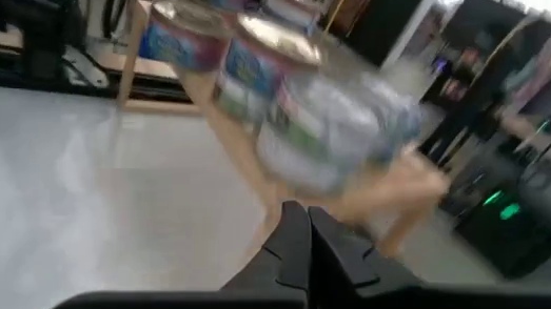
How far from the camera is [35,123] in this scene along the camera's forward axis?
428mm

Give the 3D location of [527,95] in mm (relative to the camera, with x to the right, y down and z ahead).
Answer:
(1500, -354, 2022)

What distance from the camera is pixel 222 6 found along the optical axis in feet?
1.355

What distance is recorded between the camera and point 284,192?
245 mm

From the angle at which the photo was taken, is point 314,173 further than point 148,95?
No

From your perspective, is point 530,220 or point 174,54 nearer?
point 174,54

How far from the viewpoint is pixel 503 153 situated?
2.091 m

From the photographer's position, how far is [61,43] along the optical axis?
47.7 cm

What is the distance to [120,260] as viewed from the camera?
0.336 meters

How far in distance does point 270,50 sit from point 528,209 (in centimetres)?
210.3

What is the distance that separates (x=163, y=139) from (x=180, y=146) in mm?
28

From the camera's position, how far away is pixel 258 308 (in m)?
0.035

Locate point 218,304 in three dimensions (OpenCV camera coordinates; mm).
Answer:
(-6, 15, 34)

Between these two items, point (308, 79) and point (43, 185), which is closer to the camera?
point (308, 79)

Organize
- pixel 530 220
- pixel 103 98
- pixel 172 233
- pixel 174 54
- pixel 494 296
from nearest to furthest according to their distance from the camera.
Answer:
1. pixel 494 296
2. pixel 174 54
3. pixel 172 233
4. pixel 103 98
5. pixel 530 220

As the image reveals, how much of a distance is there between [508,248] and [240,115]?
2.140 m

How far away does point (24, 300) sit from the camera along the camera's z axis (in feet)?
0.886

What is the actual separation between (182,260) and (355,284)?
0.343 metres

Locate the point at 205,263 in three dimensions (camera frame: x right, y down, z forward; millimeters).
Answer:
(-78, 123, 381)

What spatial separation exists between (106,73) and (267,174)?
42.4 centimetres

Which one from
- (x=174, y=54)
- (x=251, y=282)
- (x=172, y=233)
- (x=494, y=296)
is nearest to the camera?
(x=494, y=296)

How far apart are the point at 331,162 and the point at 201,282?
0.694 feet

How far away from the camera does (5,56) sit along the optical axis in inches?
18.64
